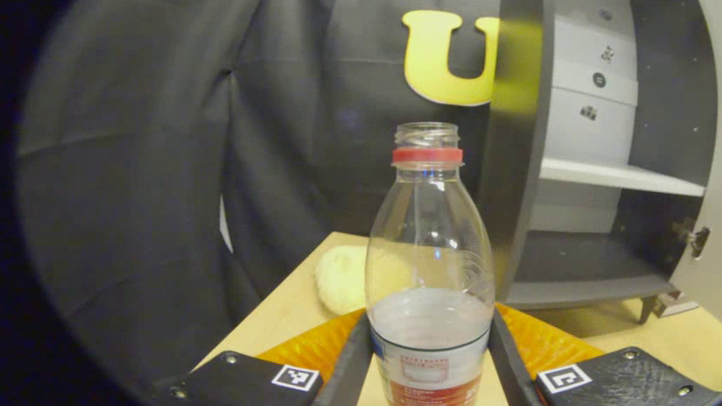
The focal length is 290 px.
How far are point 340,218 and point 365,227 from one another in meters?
0.076

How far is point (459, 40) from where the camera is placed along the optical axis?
611 millimetres

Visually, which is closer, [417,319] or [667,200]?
[417,319]

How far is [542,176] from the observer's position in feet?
0.927

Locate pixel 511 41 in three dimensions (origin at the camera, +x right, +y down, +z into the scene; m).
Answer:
(0.253, -0.327, 0.366)

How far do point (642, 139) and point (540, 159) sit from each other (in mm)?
448

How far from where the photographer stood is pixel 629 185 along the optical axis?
0.246m

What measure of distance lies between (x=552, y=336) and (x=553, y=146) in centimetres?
57.3

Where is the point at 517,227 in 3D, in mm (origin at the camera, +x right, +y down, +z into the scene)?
(189, 39, 306)

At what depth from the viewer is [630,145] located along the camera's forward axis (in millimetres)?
427

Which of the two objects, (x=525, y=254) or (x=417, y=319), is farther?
(x=525, y=254)

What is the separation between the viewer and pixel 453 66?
0.630 meters

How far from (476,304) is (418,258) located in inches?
1.33

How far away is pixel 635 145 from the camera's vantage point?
1.338ft

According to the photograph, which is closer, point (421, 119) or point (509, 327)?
point (509, 327)

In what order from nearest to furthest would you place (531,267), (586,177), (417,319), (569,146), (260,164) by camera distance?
(417,319)
(586,177)
(531,267)
(569,146)
(260,164)

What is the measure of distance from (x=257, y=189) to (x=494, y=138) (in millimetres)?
662

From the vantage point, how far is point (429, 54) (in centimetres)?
62.6

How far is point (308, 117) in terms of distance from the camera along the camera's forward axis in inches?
28.87

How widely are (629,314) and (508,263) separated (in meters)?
0.426

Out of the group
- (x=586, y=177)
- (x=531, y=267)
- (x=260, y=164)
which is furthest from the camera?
(x=260, y=164)

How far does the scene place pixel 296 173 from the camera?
31.03 inches

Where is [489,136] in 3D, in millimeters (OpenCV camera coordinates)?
(267, -158, 526)
